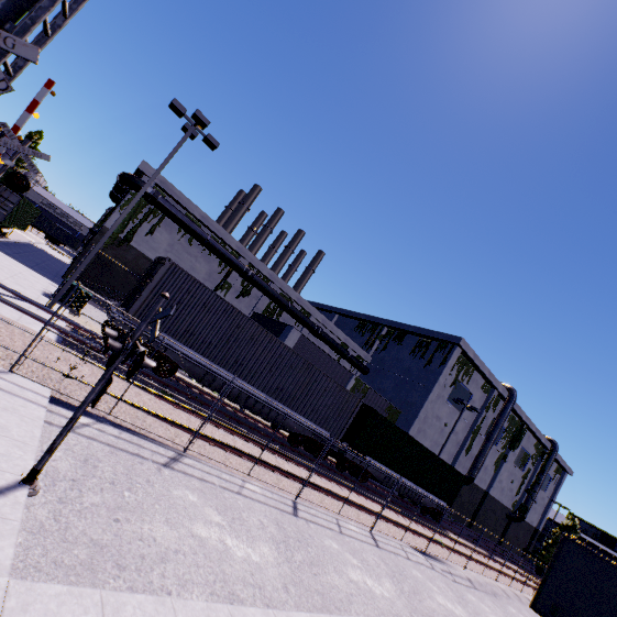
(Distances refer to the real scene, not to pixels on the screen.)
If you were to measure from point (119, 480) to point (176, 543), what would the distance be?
4.85ft

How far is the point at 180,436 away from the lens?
910cm

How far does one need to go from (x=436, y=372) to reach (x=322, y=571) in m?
30.2

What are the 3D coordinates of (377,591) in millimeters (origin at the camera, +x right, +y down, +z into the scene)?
(1758, 7199, 8735)

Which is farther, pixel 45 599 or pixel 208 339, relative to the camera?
pixel 208 339

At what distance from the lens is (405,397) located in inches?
1439

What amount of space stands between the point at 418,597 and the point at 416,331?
30961 mm

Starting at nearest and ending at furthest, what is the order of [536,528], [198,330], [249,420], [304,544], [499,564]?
[304,544] → [198,330] → [249,420] → [499,564] → [536,528]

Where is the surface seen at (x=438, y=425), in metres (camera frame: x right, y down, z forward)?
(13.52, 12.24, 36.71)

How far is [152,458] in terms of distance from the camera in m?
7.29

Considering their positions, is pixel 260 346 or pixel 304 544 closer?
pixel 304 544

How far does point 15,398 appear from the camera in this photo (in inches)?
228

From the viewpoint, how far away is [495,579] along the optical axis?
19.2 m

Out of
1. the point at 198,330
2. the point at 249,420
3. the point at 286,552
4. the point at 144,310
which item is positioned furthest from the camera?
the point at 249,420

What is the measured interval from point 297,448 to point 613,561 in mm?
12094

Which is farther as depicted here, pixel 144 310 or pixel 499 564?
pixel 499 564

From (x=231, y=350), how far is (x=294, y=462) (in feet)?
17.7

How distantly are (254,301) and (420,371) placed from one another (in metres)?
18.8

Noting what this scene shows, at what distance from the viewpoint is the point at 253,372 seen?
1535 cm

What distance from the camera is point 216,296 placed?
14.0m

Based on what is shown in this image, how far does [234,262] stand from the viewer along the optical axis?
102 feet

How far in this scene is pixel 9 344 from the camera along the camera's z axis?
755 cm

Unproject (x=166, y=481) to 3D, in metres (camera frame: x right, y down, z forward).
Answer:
(-2.83, 3.46, 6.82)
